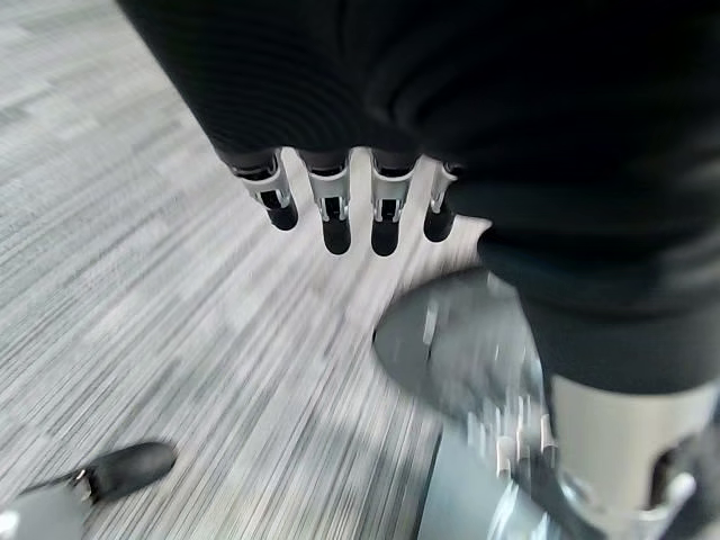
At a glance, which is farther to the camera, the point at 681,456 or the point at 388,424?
the point at 388,424

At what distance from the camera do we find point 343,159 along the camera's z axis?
0.364ft

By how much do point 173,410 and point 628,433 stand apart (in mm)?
571

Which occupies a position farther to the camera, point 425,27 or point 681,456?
point 681,456

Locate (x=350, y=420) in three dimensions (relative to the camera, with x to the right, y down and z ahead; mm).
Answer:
(-32, 245, 663)

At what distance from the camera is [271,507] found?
1.771 ft

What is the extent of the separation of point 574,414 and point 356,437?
630mm

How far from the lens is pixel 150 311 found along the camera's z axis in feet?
1.781

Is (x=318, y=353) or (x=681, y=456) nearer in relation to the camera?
(x=681, y=456)

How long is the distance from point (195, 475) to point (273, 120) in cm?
57.0

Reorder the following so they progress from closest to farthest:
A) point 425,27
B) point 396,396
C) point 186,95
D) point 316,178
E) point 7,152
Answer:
point 425,27, point 186,95, point 316,178, point 7,152, point 396,396

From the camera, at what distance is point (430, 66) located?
50mm

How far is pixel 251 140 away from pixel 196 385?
551 mm

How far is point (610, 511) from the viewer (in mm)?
89

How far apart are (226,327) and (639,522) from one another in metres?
0.595

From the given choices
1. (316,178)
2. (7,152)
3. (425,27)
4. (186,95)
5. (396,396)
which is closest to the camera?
(425,27)

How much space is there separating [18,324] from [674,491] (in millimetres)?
638

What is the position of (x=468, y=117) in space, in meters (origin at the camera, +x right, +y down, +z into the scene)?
(0.015, -0.026, 0.054)

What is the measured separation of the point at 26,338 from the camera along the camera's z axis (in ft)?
1.478

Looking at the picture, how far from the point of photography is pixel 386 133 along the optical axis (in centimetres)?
7.0

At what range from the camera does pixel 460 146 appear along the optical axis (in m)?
0.060

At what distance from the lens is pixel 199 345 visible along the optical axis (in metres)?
0.562

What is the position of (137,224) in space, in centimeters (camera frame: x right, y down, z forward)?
(-38.1, -10.9, 58.5)
